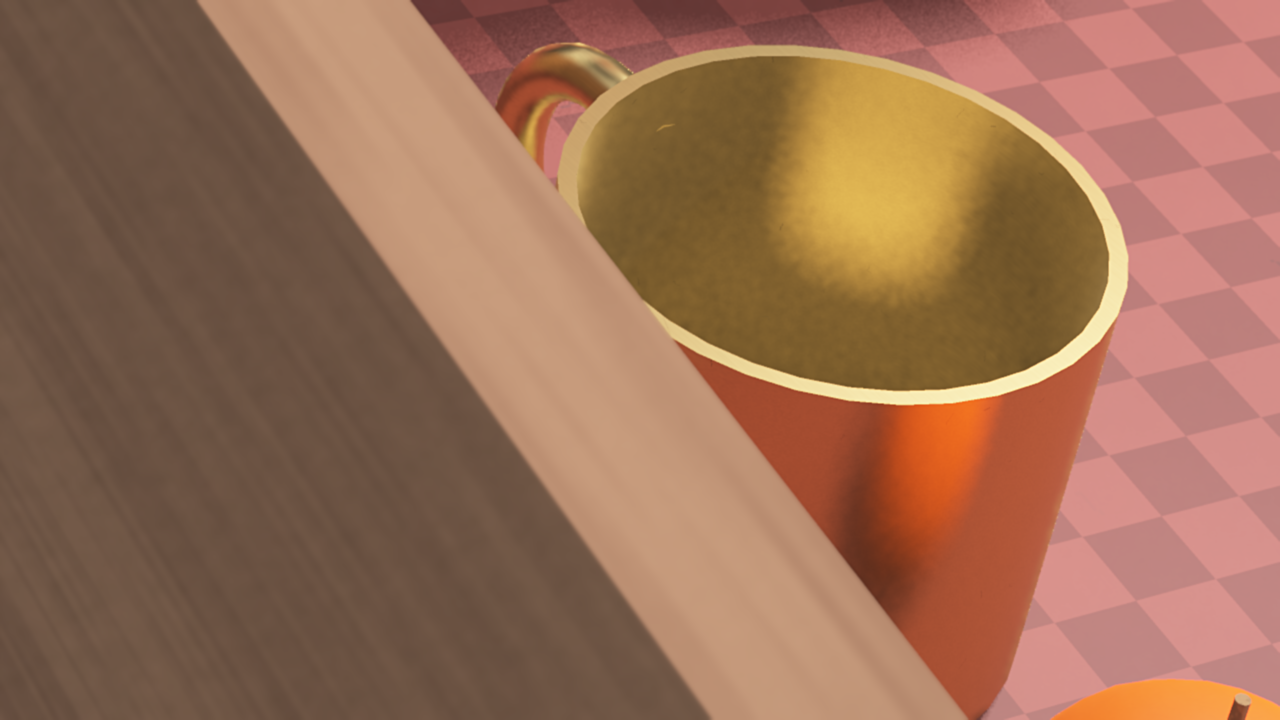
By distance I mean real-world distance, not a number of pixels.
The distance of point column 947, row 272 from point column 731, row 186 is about 4.0 centimetres.
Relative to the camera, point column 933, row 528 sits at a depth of 62.5 centimetres.
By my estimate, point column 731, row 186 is 68.7 centimetres from the camera.
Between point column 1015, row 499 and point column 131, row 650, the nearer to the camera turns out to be point column 131, row 650.
